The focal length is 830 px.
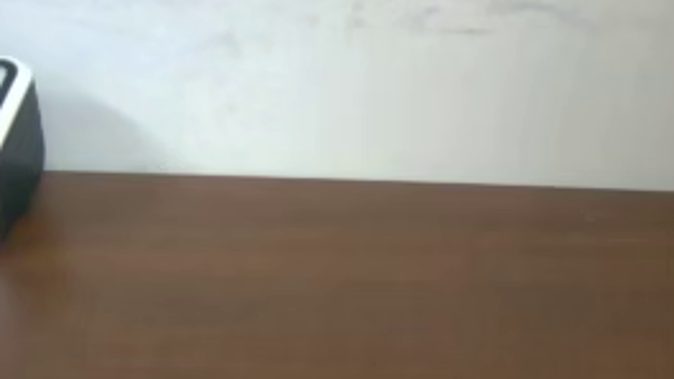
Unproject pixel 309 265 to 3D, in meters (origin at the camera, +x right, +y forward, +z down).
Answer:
(-0.016, 0.512, 0.048)

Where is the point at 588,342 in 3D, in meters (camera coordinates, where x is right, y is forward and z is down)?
(0.138, 0.434, 0.083)

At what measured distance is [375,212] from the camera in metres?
0.58

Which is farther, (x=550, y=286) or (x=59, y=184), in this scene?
(x=59, y=184)

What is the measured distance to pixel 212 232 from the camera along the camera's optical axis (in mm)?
552

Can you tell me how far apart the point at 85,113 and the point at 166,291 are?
0.671 feet

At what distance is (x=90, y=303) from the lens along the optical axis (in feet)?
1.54

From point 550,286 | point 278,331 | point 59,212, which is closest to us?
point 278,331

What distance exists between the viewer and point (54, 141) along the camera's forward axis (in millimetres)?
641

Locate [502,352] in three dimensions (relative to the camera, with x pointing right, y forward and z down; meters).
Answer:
(0.088, 0.426, 0.087)

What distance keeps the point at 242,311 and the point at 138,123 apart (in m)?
0.23

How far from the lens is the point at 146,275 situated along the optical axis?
1.641 feet

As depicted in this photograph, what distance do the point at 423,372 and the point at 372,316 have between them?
0.06 meters

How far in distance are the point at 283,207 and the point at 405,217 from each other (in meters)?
0.09

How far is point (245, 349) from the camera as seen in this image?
429 mm

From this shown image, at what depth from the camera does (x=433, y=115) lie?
2.026 ft

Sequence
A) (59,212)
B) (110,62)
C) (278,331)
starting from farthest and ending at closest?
(110,62) > (59,212) > (278,331)

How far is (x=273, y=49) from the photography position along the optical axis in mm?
604

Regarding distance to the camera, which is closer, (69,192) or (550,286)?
(550,286)

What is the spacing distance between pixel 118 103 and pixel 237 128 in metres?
0.09

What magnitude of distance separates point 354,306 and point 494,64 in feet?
0.75

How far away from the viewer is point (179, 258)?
1.709ft
